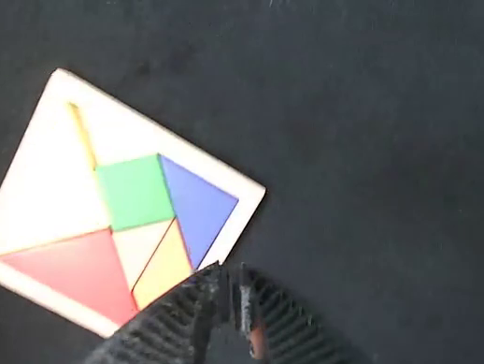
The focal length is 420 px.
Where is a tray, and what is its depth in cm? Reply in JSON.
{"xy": [199, 165], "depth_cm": 23.3}
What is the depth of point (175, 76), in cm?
22.5
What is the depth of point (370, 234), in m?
0.24
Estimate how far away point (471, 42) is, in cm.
22.2
